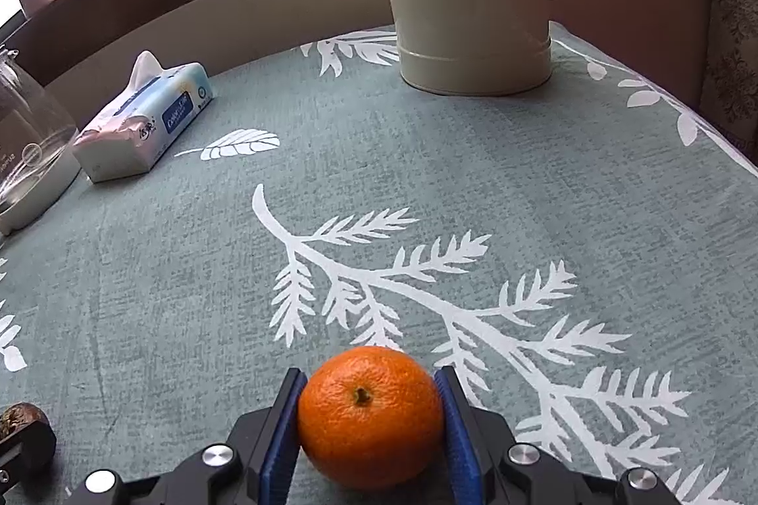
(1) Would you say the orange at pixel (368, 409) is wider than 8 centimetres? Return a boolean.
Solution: False
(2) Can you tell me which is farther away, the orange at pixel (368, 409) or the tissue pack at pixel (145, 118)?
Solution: The tissue pack is farther.
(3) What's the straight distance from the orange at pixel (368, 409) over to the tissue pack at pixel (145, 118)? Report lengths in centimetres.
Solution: About 31.1 centimetres.
